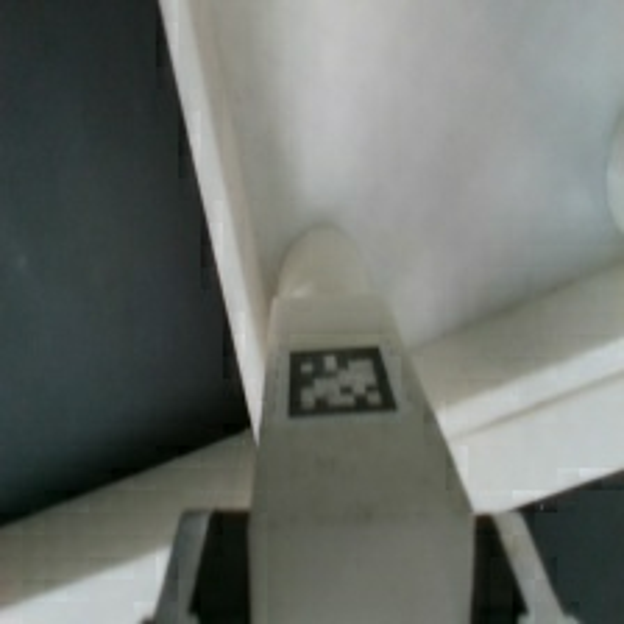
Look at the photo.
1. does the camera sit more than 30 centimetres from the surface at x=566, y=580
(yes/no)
No.
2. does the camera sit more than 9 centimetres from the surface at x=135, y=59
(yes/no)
Yes.
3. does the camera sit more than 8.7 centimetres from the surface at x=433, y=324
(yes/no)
Yes.
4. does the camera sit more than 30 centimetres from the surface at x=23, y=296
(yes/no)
No.
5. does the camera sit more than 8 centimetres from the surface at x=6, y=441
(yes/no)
Yes.
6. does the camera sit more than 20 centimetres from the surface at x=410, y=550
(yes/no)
No.
